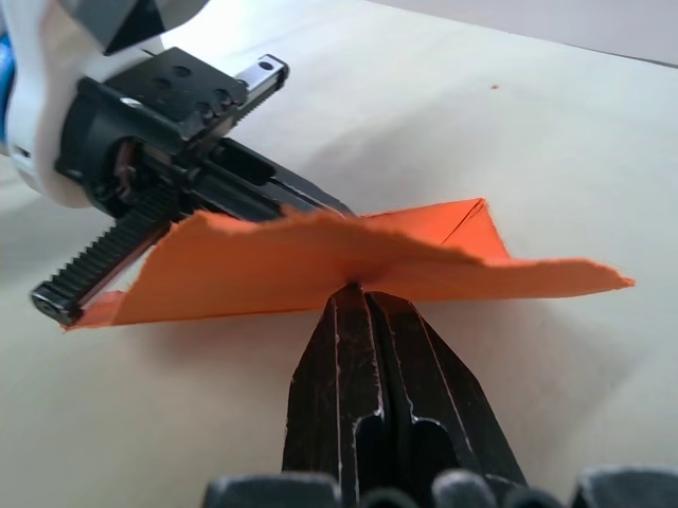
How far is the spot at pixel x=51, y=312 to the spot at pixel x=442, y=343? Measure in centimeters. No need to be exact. 10
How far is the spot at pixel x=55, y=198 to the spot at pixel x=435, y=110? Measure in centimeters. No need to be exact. 19
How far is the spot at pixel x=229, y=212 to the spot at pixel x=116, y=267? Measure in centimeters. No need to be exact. 3
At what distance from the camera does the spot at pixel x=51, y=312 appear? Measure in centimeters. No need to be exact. 10
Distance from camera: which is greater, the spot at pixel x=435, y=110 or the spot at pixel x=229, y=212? spot at pixel x=435, y=110
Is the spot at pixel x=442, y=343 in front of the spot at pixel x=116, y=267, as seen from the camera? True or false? True.
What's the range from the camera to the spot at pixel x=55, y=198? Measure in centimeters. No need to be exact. 12
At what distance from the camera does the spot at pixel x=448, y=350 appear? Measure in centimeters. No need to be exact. 7
